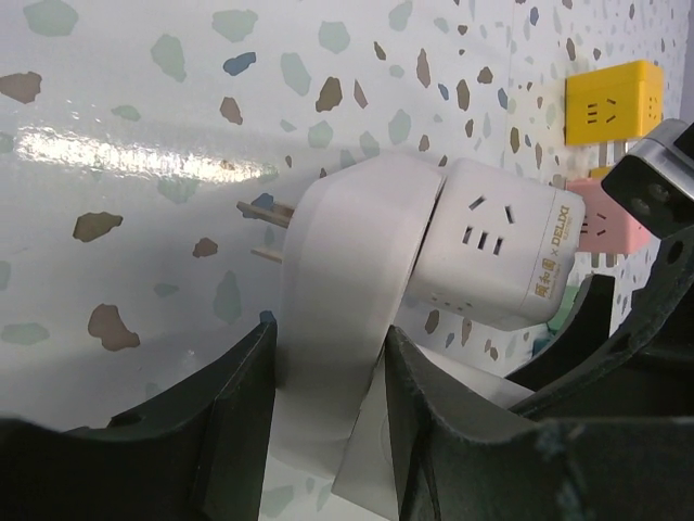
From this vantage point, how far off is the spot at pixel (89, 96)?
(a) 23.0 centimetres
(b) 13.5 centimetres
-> (b)
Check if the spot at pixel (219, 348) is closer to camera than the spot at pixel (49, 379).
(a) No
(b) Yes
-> (a)
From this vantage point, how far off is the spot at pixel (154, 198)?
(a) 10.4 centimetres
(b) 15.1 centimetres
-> (b)
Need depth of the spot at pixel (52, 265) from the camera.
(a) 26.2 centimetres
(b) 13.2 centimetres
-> (b)
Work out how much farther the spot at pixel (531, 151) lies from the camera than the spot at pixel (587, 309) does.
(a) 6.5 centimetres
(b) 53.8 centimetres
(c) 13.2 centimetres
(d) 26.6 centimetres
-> (c)
